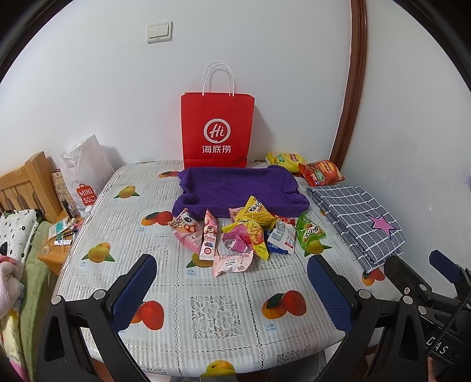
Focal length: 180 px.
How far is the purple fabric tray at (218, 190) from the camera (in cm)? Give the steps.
True size ≈ 32.2 cm
Opposite edges: (182, 193), (298, 191)
Size in the image = √((298 − 182)² + (193 − 191)²) = 116 px
Distance = focal length × true size ÷ size in the image = 180 × 32.2 ÷ 116 = 50.0 cm
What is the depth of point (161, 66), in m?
0.45
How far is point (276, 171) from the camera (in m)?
0.60
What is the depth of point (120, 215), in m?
0.41
